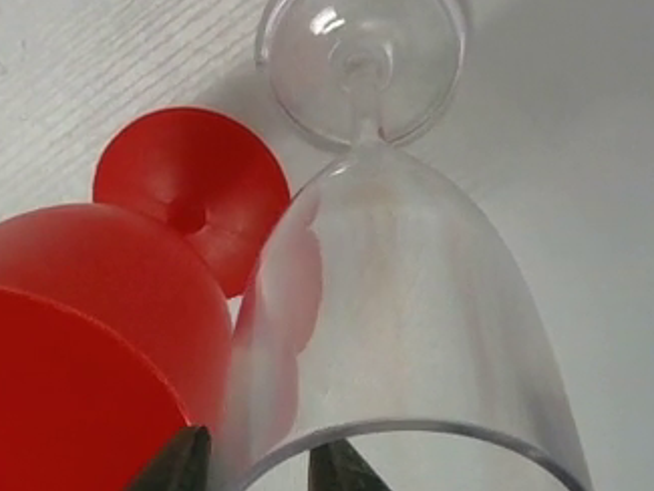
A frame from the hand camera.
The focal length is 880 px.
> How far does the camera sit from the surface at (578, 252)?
Roughly 32.1 centimetres.
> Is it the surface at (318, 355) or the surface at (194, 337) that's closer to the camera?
The surface at (318, 355).
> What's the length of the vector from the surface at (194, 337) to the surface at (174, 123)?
Roughly 15.1 centimetres.
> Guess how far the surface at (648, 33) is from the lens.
Roughly 29.5 centimetres.
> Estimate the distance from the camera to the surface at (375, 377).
Roughly 12.3 centimetres.
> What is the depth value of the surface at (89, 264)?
Roughly 17.4 centimetres.
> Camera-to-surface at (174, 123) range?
Roughly 31.4 centimetres.
